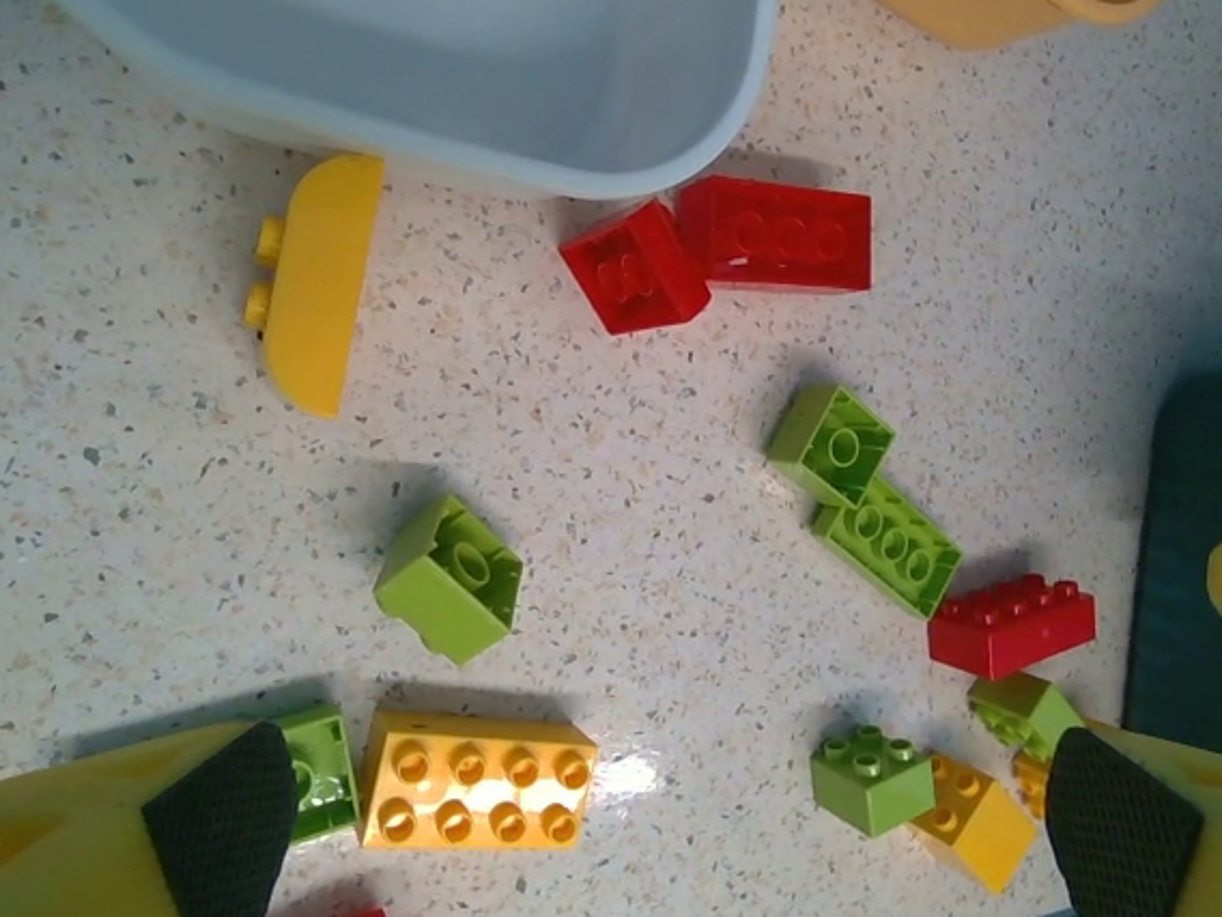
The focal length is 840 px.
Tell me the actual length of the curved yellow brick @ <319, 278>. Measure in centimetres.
5.5
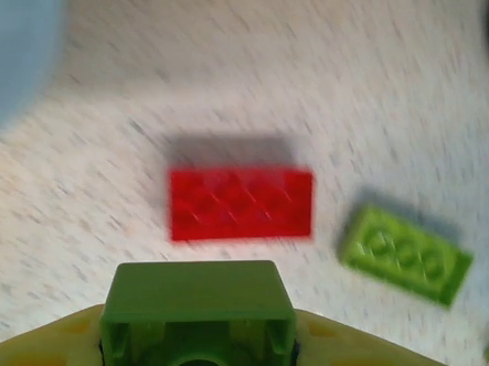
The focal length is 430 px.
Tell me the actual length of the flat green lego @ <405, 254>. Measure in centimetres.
6.5
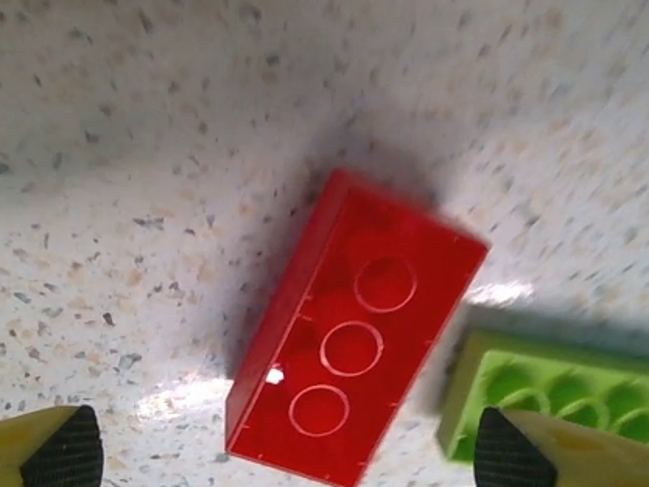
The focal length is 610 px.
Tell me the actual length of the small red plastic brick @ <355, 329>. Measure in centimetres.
6.6
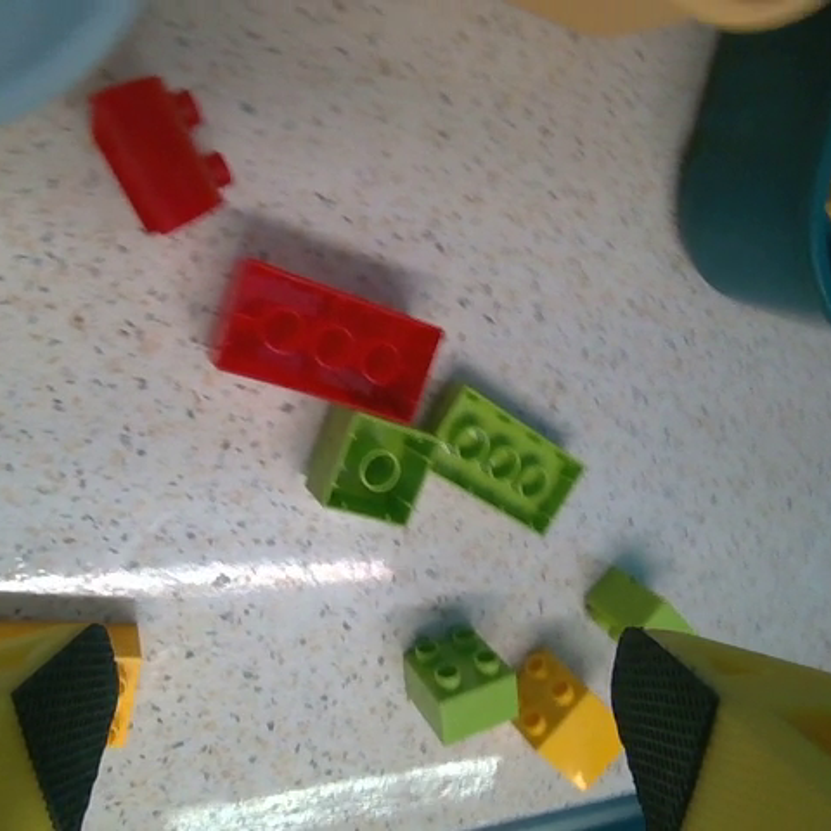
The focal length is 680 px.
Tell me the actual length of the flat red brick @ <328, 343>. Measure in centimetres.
6.6
